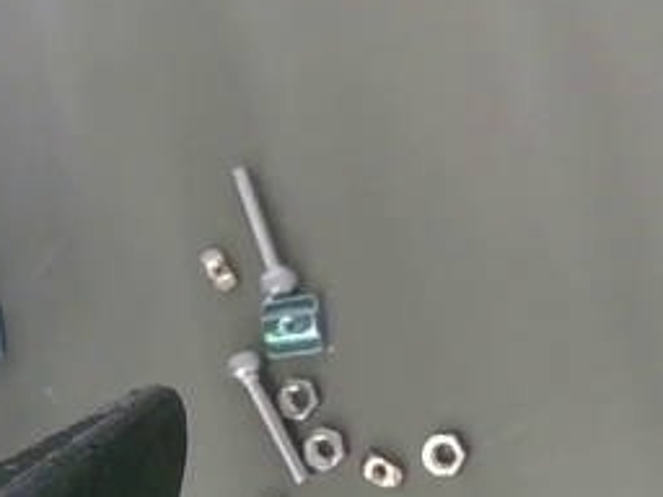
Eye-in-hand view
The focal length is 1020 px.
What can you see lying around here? Bolts, hex nuts, small metal fasteners and a square metal piece
closest to cam between the spot at (594,16) and the spot at (66,218)? The spot at (594,16).
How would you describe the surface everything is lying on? Plain, smooth-looking grey
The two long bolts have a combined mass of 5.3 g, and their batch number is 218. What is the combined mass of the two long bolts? The two long bolts have a combined mass of 5.3 g.
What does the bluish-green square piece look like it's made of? It seems to be made of shiny metal.
Camera-to-square nut seen at (291,322) range? Give it in centimeters. 35.4 cm.
